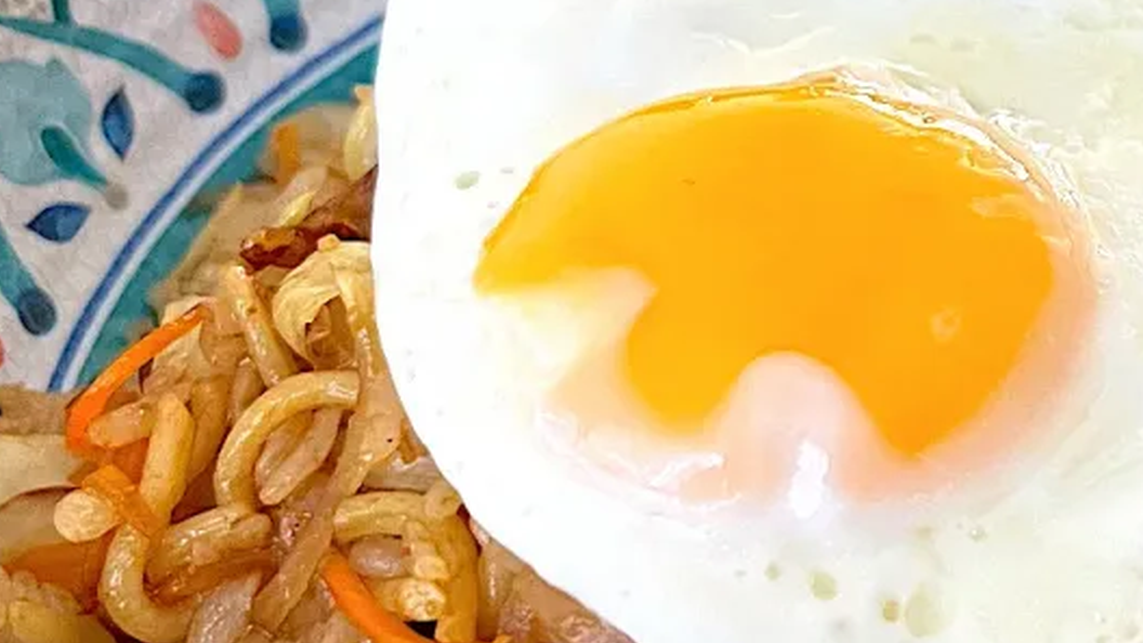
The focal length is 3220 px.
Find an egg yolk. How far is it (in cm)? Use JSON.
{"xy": [804, 247], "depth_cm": 26.5}
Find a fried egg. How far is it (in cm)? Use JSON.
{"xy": [866, 269], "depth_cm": 26.5}
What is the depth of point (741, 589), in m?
0.254
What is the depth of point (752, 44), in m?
0.293
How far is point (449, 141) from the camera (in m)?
0.286
